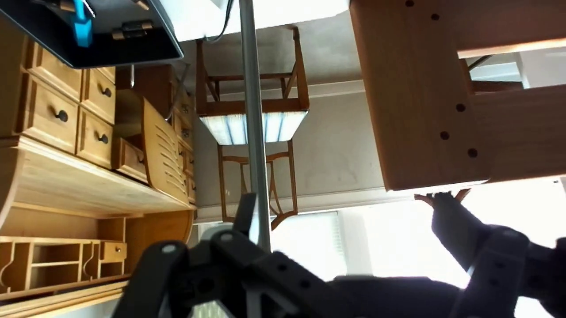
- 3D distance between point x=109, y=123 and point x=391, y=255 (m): 1.39
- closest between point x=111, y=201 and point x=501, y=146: point x=501, y=146
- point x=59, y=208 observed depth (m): 1.33
